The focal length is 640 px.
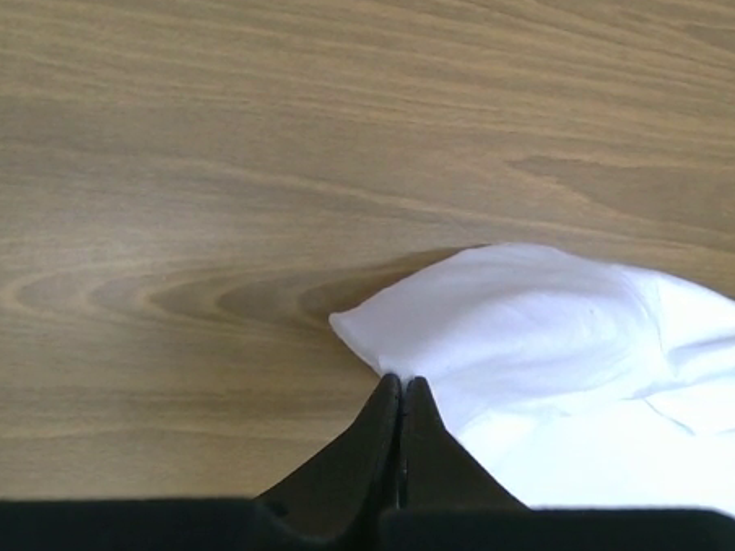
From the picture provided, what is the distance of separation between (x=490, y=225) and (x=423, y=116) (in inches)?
2.49

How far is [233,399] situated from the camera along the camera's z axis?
0.29 metres

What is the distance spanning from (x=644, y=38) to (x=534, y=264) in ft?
0.49

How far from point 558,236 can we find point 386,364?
0.12m

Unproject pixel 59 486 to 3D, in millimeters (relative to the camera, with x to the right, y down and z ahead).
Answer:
(-127, 88, 272)

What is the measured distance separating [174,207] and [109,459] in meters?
0.11

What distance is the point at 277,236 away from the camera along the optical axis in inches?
11.65

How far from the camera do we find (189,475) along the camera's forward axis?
0.28 metres

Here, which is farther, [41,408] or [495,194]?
[495,194]

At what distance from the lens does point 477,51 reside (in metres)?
0.32

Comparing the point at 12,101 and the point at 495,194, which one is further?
the point at 495,194

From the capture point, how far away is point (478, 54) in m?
0.32

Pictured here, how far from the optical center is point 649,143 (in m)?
0.35

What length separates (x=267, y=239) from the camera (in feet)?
0.97

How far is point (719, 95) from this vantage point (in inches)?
14.21

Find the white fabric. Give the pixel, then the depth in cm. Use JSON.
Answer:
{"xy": [589, 350], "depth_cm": 30.5}

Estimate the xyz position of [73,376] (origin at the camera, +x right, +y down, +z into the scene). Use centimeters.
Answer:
(-12.1, 4.2, 27.4)

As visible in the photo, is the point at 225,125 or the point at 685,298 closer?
the point at 225,125
